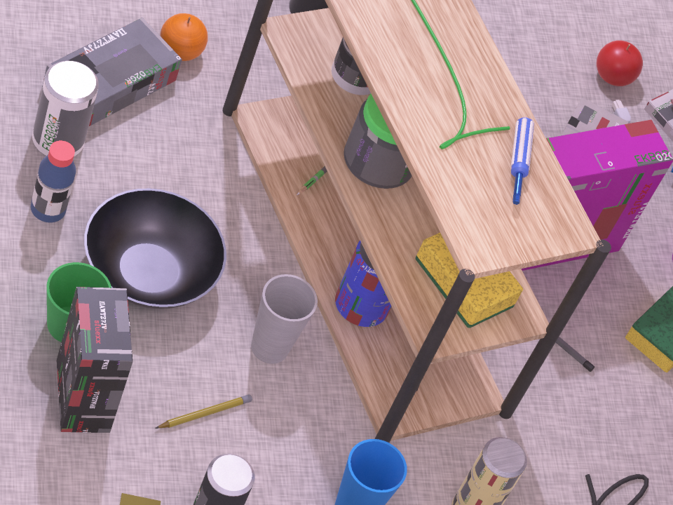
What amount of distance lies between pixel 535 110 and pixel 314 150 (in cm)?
34.0

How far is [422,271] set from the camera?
2.592 meters

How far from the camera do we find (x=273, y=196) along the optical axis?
2824 millimetres

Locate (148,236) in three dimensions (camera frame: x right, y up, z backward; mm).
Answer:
(-231, 19, -2748)

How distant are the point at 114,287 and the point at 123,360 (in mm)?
241

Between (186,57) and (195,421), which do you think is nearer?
(195,421)

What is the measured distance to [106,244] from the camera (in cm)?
271.5

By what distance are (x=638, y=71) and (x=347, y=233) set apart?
0.524 metres

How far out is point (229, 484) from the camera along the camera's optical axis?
7.952ft

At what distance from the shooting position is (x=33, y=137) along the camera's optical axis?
2.786 metres

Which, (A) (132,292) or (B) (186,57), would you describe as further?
(B) (186,57)

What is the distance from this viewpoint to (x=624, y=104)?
308.1 cm

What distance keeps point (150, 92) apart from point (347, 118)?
31.7 centimetres

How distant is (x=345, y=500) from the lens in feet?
8.365

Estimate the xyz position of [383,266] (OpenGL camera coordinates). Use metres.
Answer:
(0.054, -0.017, -2.581)

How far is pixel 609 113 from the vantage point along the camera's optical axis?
3.025 metres

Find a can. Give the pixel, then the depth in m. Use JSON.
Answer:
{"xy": [65, 106], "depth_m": 2.699}
